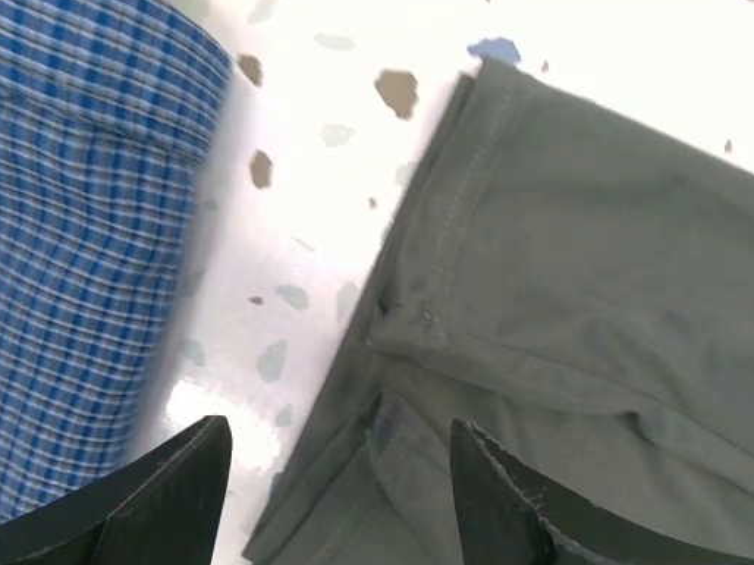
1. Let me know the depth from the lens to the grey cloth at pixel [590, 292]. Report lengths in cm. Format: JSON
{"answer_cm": 20.9}
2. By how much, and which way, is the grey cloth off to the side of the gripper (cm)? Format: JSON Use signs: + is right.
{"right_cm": 8.9}
